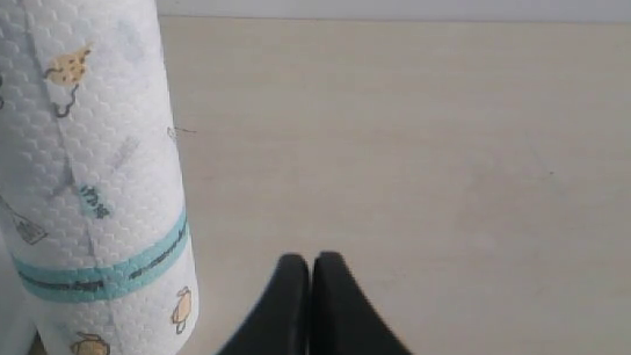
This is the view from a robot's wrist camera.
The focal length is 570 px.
**Identify whether the paper towel roll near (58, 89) is left or right of the gripper in the image.
Options: left | right**
left

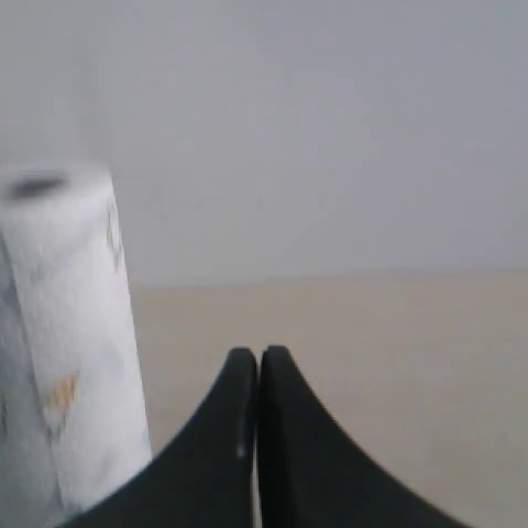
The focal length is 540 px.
**Identify whether the paper towel roll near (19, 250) is left or right of the gripper in the image.
Options: right | left**
left

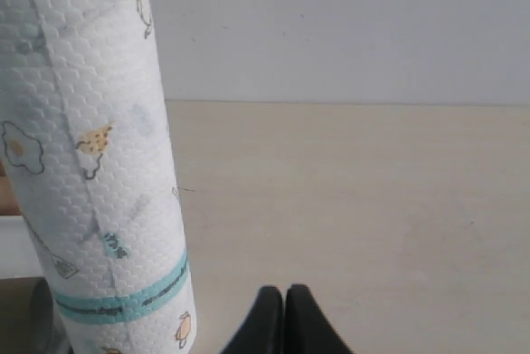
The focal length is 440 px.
**Identify whether the paper towel roll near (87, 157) is left or right of the gripper in the image.
Options: left | right**
left

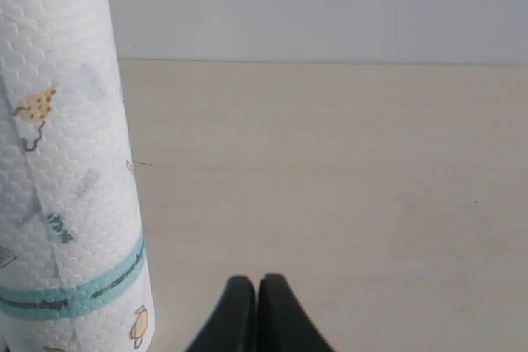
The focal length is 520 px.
**Identify whether the paper towel roll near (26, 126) is left or right of the gripper in the image.
Options: right | left**
left

